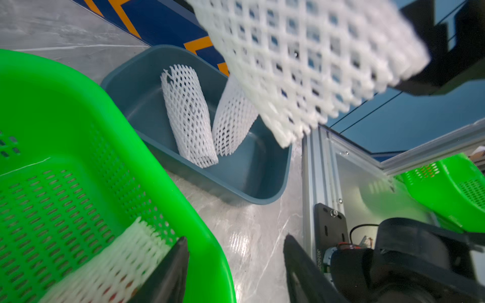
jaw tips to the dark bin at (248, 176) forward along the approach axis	170 millimeters
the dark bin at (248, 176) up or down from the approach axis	down
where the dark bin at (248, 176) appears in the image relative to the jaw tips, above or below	above
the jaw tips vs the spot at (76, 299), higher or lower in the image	higher
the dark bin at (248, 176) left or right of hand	right
